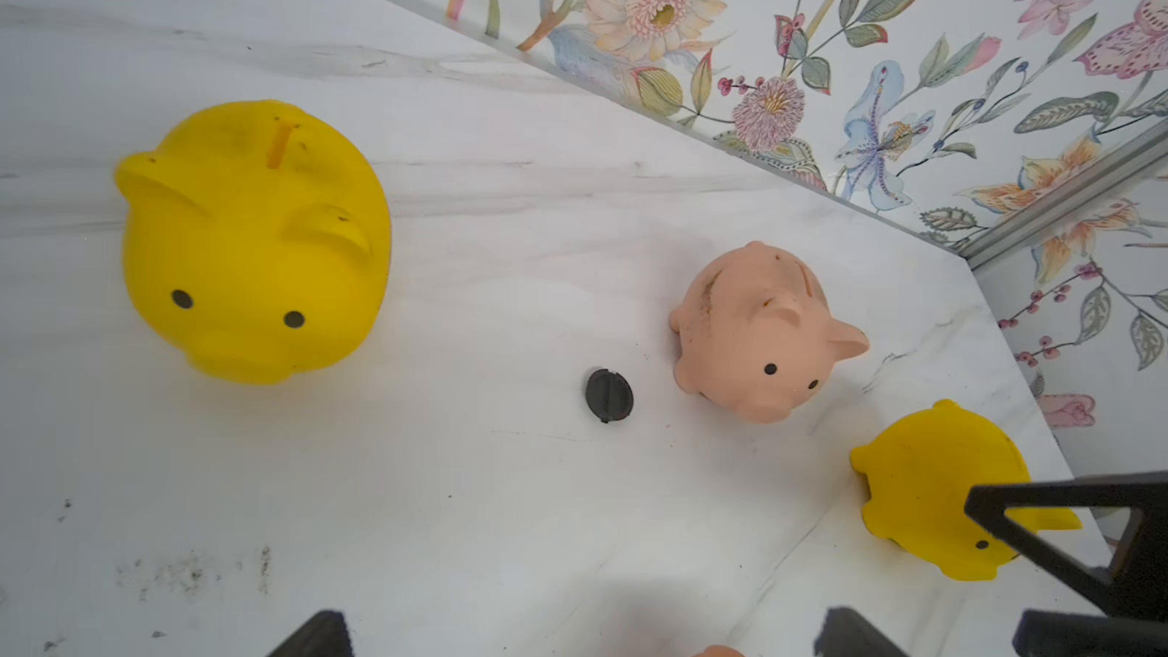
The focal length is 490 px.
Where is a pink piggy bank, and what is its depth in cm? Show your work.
Pixel: (752, 321)
Edge pixels: (698, 274), (806, 400)
Apparent size = sqrt((806 - 698)^2 + (400 - 274)^2) = 166 px
Real size: about 10.7 cm
Depth = focal length * real size / apparent size = 490 * 10.7 / 166 = 31.6 cm
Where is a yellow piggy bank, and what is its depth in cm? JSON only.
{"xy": [254, 254], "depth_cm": 18.0}
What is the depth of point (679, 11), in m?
0.476
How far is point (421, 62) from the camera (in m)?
0.394
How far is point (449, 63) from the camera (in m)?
0.408
